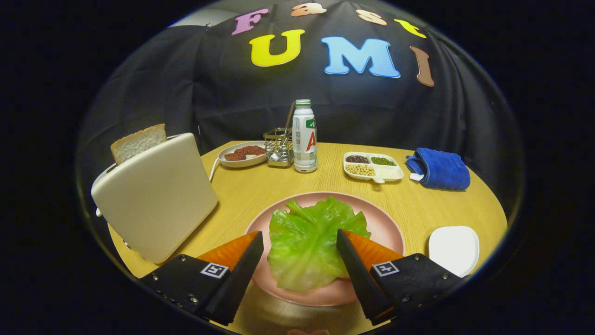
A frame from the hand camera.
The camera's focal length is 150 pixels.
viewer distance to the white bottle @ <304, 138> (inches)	14
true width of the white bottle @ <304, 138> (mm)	58
